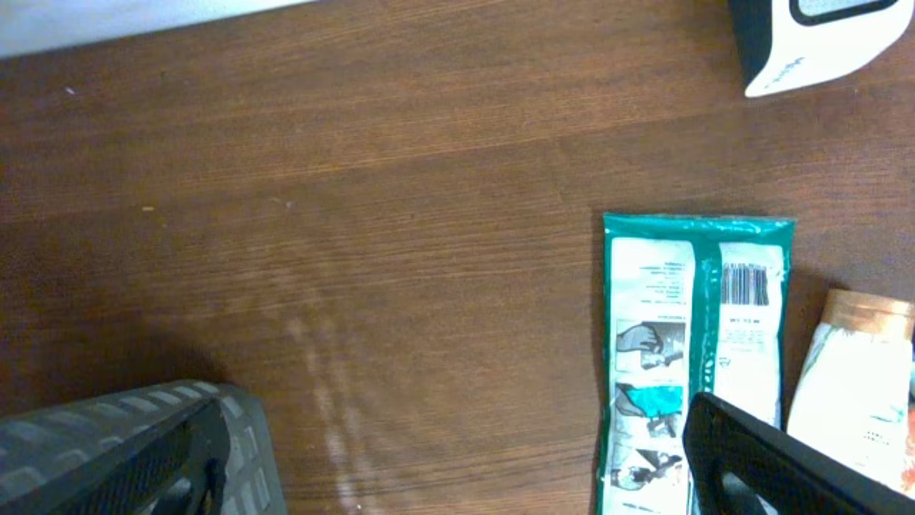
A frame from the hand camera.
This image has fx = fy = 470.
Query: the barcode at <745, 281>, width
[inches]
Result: 1.3 inches
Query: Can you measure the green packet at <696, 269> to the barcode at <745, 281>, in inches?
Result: 1.5 inches
